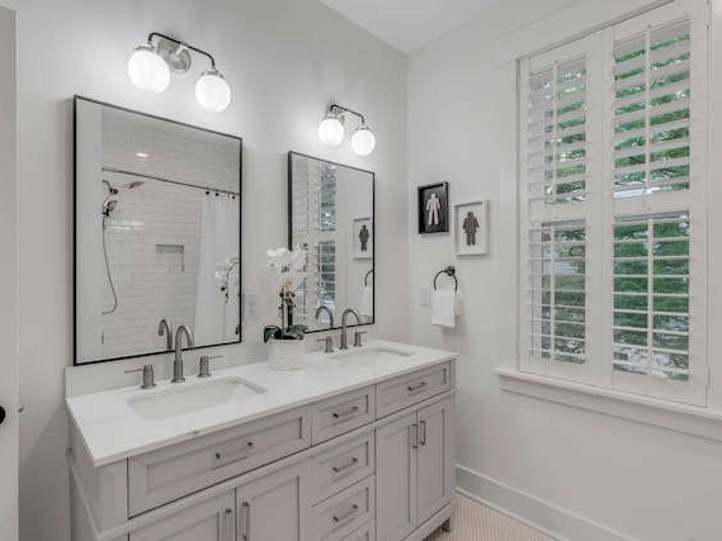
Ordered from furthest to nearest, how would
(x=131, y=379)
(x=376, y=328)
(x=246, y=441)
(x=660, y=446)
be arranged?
1. (x=376, y=328)
2. (x=660, y=446)
3. (x=131, y=379)
4. (x=246, y=441)

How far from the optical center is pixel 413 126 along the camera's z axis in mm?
2629

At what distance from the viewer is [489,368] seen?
7.41ft

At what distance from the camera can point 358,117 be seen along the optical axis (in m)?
2.35

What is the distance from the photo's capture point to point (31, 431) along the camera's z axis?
4.09 feet

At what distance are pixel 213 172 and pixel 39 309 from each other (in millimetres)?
809

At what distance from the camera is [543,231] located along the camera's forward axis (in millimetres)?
2010

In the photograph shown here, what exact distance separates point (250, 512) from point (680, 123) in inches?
83.8

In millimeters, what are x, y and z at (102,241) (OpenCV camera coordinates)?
(-929, -105, 1373)

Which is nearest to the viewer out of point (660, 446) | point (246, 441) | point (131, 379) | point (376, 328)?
point (246, 441)

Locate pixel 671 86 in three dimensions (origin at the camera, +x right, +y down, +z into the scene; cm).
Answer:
(125, -74, 163)

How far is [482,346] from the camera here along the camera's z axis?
7.47ft

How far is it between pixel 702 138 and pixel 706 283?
0.56m

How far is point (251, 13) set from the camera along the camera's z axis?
183cm

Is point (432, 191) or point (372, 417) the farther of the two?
point (432, 191)

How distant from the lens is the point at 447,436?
6.48ft

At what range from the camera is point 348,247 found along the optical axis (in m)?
2.27

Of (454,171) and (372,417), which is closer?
(372,417)

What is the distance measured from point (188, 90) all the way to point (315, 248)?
0.92 meters

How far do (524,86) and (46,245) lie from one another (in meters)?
2.25

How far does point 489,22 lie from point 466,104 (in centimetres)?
45

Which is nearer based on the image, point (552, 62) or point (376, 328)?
point (552, 62)

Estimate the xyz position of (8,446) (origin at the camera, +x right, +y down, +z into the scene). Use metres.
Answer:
(-0.92, 0.46, 0.99)
